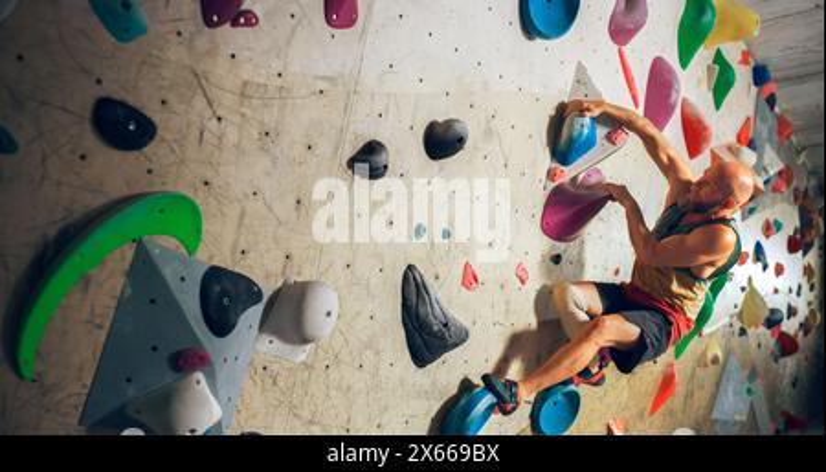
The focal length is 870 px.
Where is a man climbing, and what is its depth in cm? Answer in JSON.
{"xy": [656, 269], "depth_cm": 393.6}
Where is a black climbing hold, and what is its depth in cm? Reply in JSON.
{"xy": [426, 322], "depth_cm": 328.8}
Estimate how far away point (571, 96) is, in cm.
386.8
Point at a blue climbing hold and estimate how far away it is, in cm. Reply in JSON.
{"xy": [575, 138], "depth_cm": 377.1}
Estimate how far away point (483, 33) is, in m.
3.479
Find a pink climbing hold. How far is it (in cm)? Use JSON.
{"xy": [661, 92], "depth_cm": 437.3}
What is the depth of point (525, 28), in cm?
364.2
